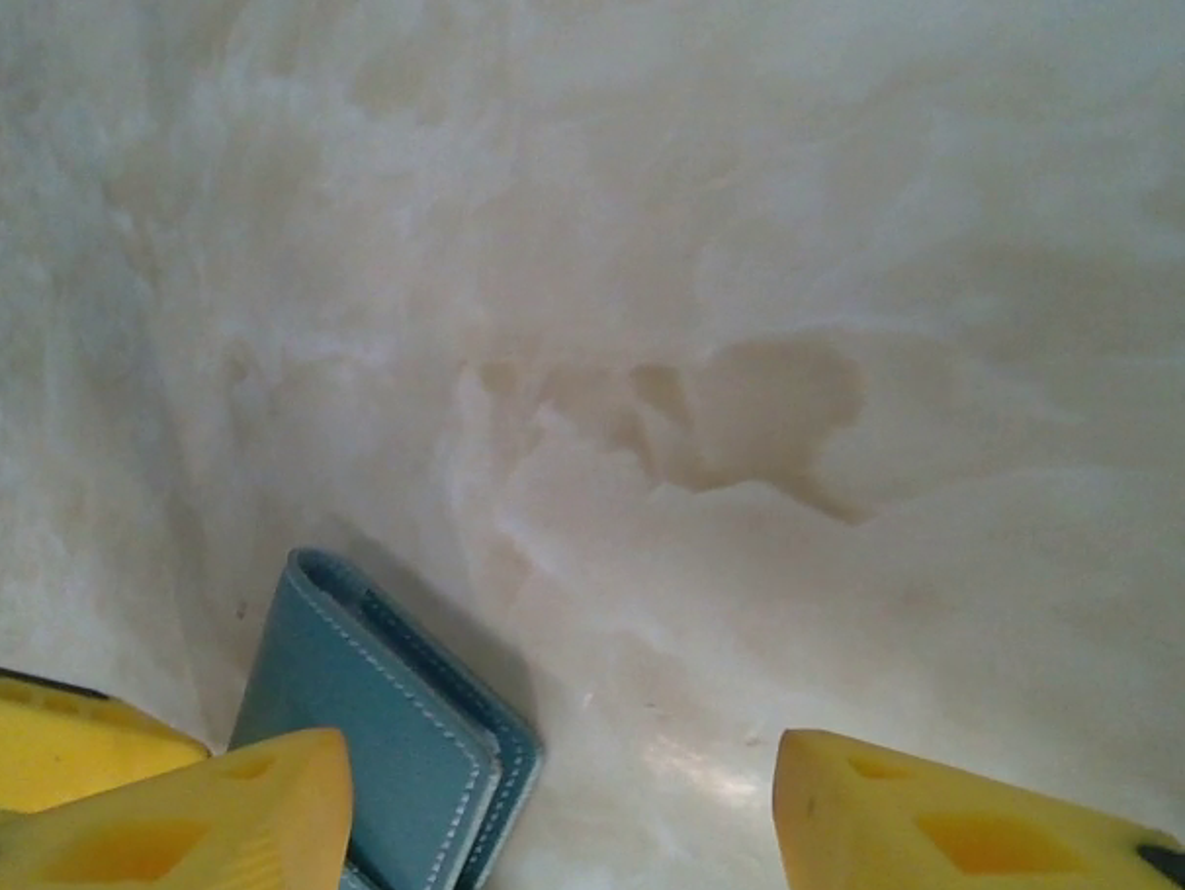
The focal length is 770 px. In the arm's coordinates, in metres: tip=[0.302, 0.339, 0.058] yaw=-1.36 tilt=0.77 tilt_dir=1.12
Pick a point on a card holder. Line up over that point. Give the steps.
Card holder: pixel (444, 757)
Going straight down, the gripper lands at: (728, 684)
Offset right in the image ≈ -0.050 m
Offset up in the image ≈ -0.019 m
Image right, in the arm's axes = (cos(yaw), sin(yaw)) = (cos(-1.36), sin(-1.36)) = (0.209, -0.978)
Image up, in the arm's axes = (-sin(yaw), cos(yaw)) = (0.978, 0.209)
Move = offset right * image right + offset up * image up = -0.050 * (0.209, -0.978) + (-0.019) * (0.978, 0.209) = (-0.029, 0.045) m
Target = tip + move = (0.302, 0.339) + (-0.029, 0.045) = (0.273, 0.384) m
Length of the move = sqrt((-0.029)^2 + 0.045^2) = 0.054 m
Lined up before the move (within 0.02 m)? 0.054 >= 0.02, so no
